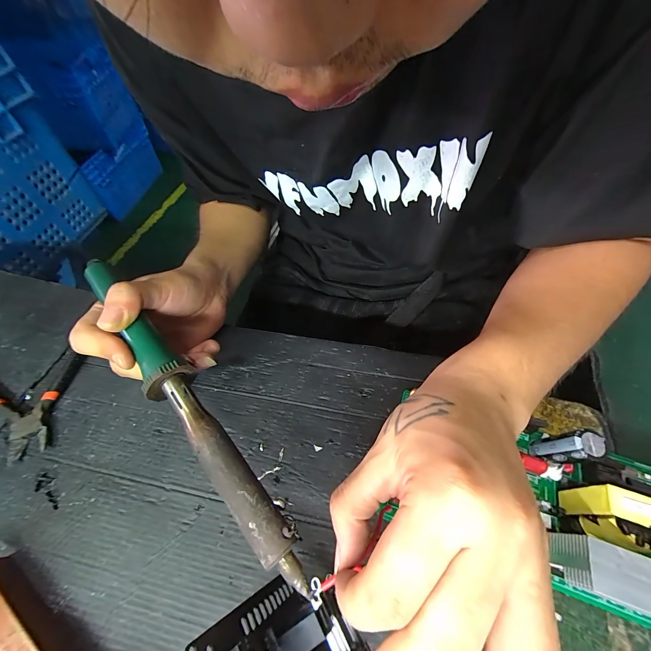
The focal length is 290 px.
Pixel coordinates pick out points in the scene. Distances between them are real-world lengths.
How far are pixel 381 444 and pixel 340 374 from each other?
11.1 cm

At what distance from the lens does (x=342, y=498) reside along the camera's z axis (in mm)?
149

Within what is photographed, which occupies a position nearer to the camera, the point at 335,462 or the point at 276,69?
the point at 276,69

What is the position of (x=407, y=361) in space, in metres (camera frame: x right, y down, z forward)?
(0.076, 0.033, 0.271)

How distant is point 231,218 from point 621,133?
1.169ft

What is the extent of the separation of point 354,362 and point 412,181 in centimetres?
16.1

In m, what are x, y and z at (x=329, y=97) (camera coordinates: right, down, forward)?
(0.001, -0.072, 0.093)

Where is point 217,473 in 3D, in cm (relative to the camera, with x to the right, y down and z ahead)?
(-5.9, 8.1, 16.0)

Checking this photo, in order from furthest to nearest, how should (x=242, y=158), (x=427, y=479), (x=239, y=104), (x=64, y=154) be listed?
(x=64, y=154)
(x=242, y=158)
(x=239, y=104)
(x=427, y=479)

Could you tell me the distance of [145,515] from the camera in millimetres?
212

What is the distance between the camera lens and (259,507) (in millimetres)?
153

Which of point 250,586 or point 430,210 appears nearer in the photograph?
point 250,586

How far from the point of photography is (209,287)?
0.27 m

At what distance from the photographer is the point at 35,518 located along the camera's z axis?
0.21 meters

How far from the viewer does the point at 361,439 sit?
234 mm

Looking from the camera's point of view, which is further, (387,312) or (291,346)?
(387,312)

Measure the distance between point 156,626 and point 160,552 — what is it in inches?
1.46

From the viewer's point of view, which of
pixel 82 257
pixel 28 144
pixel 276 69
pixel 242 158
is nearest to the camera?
pixel 276 69

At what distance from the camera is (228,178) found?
35.1cm

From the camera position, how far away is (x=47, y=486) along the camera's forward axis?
0.741ft

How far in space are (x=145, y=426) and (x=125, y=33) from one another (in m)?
0.30

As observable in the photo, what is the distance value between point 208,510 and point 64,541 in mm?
101

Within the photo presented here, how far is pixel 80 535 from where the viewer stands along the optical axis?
0.21 metres
